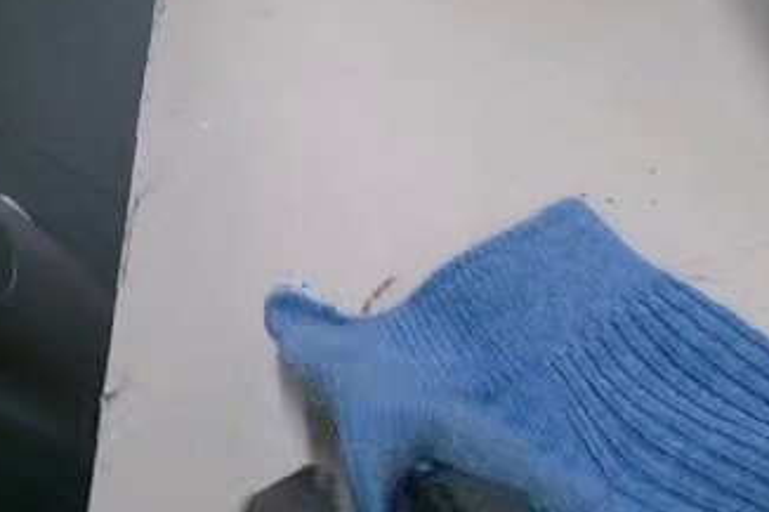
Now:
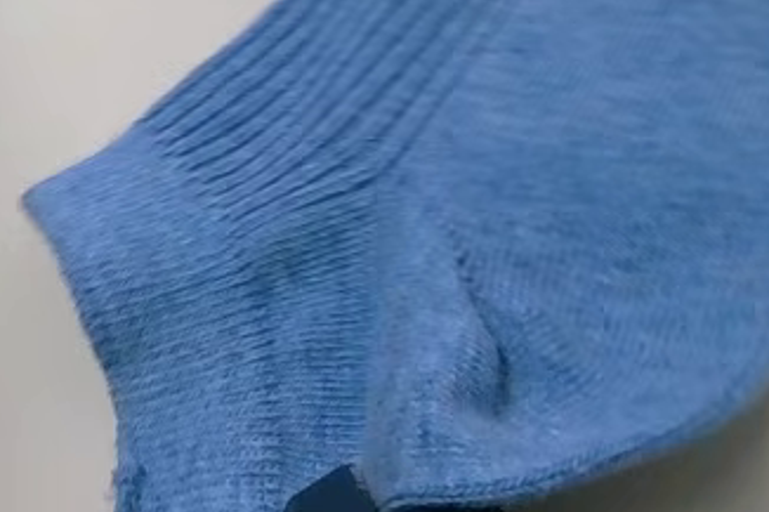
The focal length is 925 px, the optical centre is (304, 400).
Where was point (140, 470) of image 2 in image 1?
moved
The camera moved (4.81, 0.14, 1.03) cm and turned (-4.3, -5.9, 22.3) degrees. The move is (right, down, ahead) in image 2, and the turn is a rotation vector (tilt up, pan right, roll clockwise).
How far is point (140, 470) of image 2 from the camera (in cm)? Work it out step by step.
Match in image 1: it moved, so can't triangulate
Depth ≈ 11.3 cm
